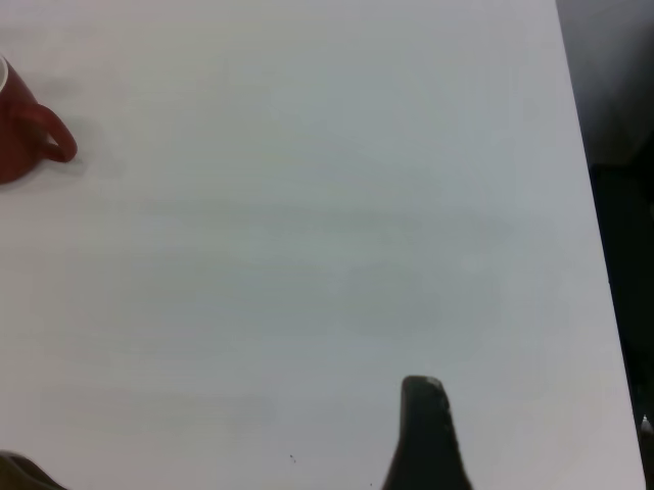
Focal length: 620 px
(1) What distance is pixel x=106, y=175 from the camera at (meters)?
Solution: 0.560
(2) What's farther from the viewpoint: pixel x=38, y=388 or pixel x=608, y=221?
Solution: pixel x=608, y=221
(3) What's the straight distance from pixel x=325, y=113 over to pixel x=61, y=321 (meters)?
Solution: 0.302
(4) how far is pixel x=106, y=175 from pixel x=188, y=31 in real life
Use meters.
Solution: 0.192
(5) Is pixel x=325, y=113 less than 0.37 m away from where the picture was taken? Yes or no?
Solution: No
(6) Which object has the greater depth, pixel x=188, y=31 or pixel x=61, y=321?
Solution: pixel x=188, y=31
